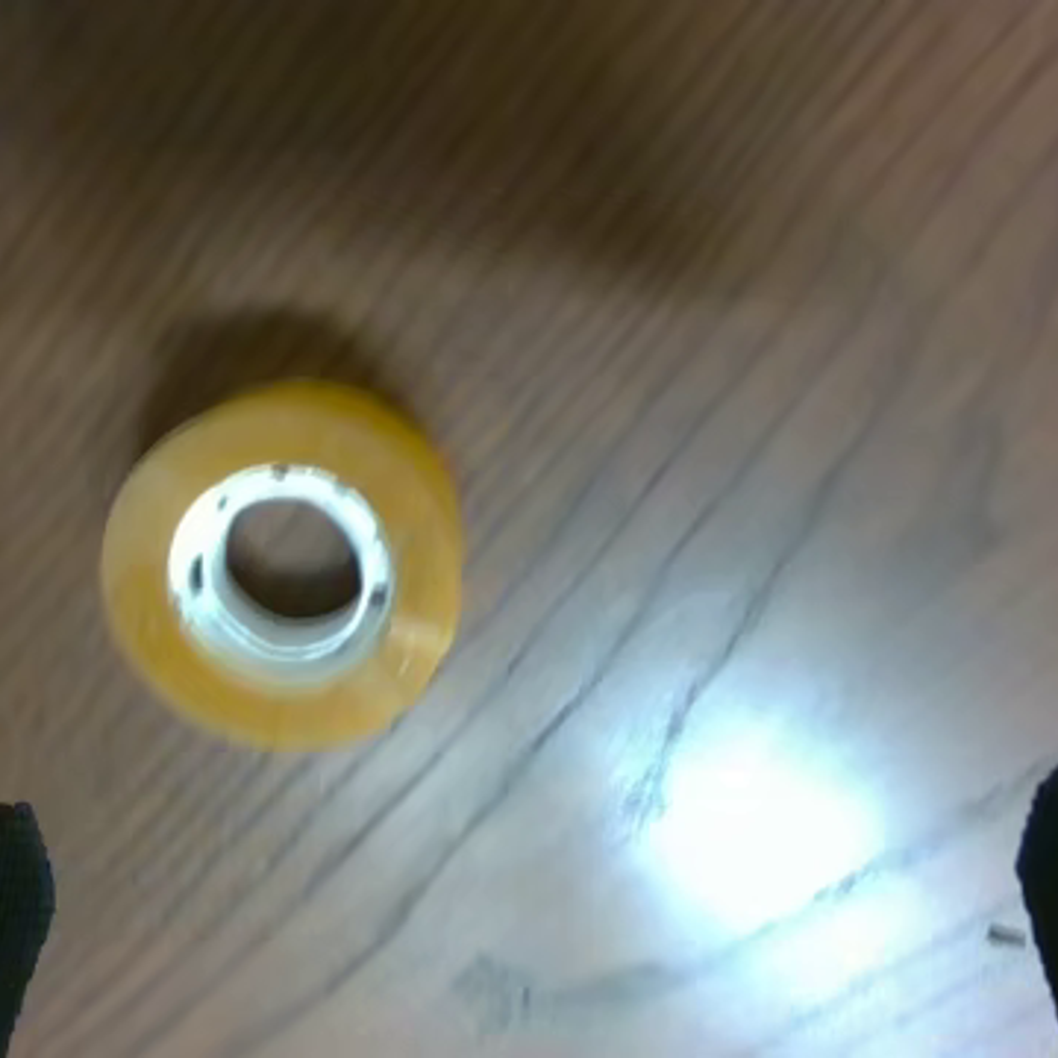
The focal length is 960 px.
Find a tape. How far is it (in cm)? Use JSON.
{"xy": [283, 680], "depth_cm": 15.1}
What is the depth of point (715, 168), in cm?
14.5
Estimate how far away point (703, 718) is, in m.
0.172
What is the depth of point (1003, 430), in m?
0.158
